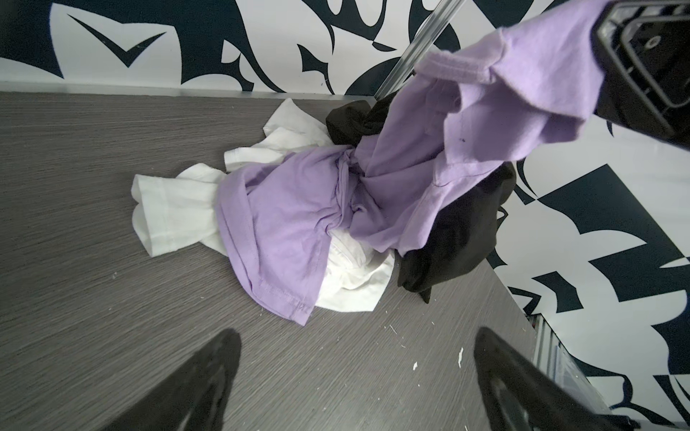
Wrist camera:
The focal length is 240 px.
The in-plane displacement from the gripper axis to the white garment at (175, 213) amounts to 185 mm left and 32 mm down.
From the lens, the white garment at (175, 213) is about 254 mm away.
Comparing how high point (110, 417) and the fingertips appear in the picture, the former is lower.
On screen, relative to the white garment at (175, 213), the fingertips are lower.
